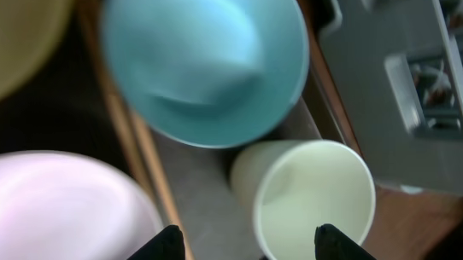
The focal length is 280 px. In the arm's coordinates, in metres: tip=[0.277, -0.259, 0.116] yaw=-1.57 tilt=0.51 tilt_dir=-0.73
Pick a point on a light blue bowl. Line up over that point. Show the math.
Light blue bowl: at (206, 43)
Spot straight below the gripper: (189, 171)
Error right in the image ~ 0.012 m
Error up in the image ~ 0.094 m
Image right, in the arm's axes = (cos(yaw), sin(yaw)) = (cos(-1.57), sin(-1.57)) = (0.001, -1.000)
Image up, in the arm's axes = (-sin(yaw), cos(yaw)) = (1.000, 0.001)
Move = error right * image right + error up * image up = 0.012 * (0.001, -1.000) + 0.094 * (1.000, 0.001) = (0.094, -0.012) m
Target = tip + move = (0.277, -0.259) + (0.094, -0.012) = (0.371, -0.271) m
Distance to move = sqrt(0.094**2 + (-0.012)**2) = 0.095 m
Lined up already (within 0.02 m)? 0.095 >= 0.02, so no
